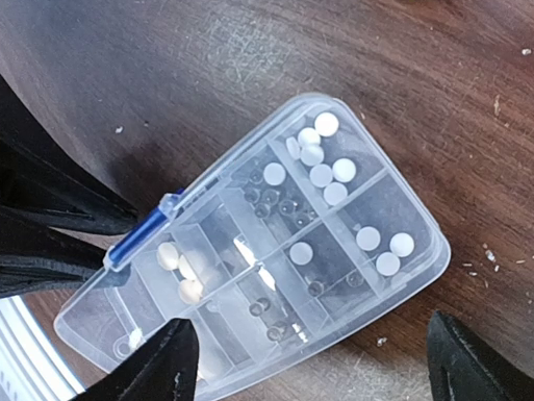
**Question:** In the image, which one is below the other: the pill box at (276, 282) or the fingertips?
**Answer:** the fingertips

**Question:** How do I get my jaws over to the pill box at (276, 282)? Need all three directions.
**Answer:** left 11 mm / up 4 mm / forward 20 mm

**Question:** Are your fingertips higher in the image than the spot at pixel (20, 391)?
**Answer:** yes

